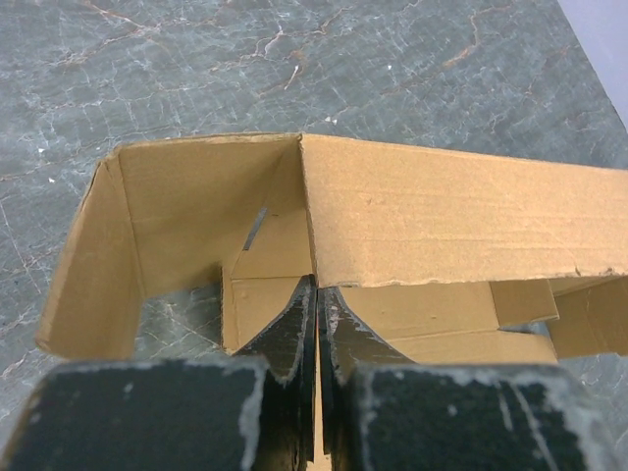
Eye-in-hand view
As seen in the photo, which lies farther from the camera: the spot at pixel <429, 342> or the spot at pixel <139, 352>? The spot at pixel <429, 342>
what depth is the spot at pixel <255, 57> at Approx. 0.359 m
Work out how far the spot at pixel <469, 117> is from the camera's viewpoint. Approx. 0.443 m
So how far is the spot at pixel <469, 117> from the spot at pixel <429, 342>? Approx. 0.268 m
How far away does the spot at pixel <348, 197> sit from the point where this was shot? Approx. 0.141 m
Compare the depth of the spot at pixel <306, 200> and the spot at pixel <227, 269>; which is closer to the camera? The spot at pixel <306, 200>
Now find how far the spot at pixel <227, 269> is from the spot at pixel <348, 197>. Approx. 0.146 m
